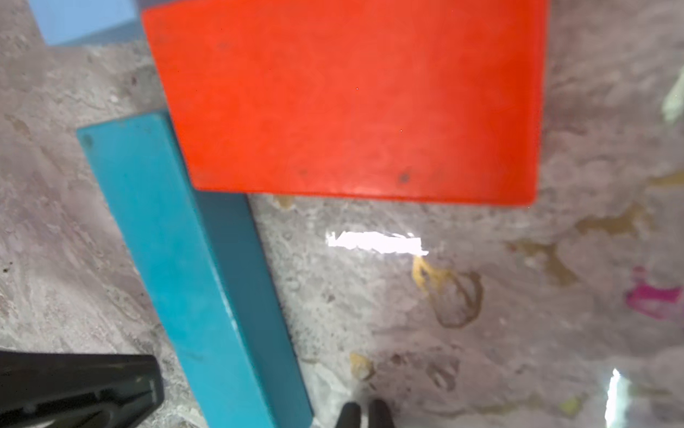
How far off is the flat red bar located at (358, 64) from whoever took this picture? 1.9 inches.
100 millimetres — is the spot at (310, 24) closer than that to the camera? Yes.
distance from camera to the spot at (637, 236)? 2.1 inches.
